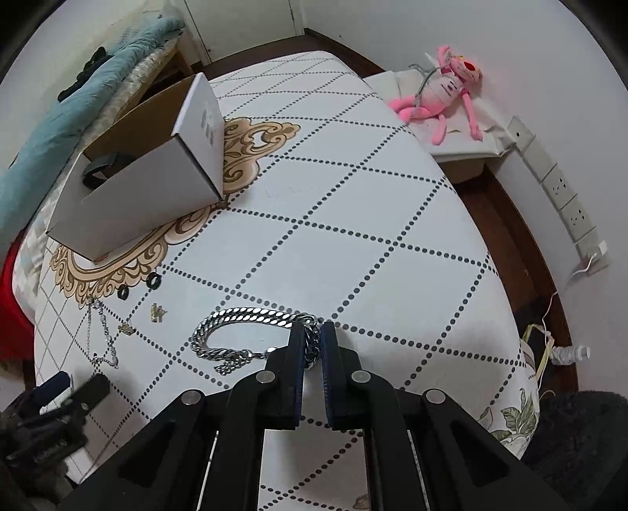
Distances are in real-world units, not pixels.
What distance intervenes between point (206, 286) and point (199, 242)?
1.41 inches

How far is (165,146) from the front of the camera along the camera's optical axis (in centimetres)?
11.2

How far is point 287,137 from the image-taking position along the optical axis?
0.629 ft

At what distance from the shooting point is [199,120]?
0.14 metres

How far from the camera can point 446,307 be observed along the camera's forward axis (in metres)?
0.12

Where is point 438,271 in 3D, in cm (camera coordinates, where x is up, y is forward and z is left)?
(-0.2, 13.3, -7.7)

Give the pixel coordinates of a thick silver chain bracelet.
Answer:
[239, 318]

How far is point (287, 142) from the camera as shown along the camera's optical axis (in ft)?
0.62

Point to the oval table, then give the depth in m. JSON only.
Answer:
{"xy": [373, 219], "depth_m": 0.151}

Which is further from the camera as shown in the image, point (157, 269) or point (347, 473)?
point (157, 269)

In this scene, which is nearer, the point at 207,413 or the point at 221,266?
the point at 207,413

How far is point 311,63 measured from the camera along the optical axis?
0.25 metres

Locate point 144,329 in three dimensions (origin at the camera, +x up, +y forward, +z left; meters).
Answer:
(-0.046, 0.146, 0.126)

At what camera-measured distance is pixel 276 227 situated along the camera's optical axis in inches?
6.26

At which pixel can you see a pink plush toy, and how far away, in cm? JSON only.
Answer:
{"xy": [443, 94], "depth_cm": 46.3}

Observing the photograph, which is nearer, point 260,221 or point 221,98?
point 260,221

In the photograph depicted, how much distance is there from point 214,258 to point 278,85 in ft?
0.77

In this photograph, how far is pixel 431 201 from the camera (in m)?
0.15

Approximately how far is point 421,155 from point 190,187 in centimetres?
17.9

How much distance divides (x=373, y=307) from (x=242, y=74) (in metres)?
0.37
